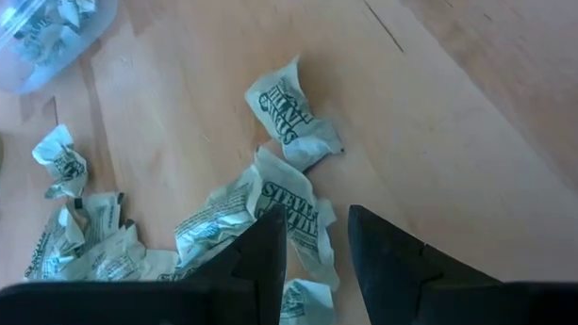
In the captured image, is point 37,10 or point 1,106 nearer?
point 37,10

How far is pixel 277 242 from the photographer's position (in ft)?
0.259

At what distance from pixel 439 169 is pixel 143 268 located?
0.143 metres

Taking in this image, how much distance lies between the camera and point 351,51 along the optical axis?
0.132m

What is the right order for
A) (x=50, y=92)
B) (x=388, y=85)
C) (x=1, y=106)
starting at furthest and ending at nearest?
(x=1, y=106) → (x=50, y=92) → (x=388, y=85)

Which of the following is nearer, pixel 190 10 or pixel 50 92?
pixel 190 10

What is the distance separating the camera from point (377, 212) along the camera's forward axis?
0.113 meters

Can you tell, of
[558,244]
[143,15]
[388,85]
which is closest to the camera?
[558,244]

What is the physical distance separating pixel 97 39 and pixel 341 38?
19.0 cm

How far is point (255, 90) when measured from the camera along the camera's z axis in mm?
145

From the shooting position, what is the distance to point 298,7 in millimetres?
150

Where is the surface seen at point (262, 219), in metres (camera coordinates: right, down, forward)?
(-0.008, 0.017, 0.093)

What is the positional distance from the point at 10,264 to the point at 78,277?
0.317 feet

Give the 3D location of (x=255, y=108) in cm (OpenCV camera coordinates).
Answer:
(-1.5, -2.5, 14.2)

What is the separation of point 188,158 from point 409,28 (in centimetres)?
12.0

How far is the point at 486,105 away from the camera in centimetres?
10.5

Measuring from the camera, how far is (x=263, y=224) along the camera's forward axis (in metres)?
0.088

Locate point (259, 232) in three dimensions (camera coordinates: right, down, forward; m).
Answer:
(-0.008, 0.019, 0.082)

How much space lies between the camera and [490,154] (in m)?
0.101

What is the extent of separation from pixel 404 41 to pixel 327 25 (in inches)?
1.45

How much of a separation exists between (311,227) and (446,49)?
8.5 cm

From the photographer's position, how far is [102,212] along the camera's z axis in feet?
0.554

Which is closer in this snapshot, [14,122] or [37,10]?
[37,10]
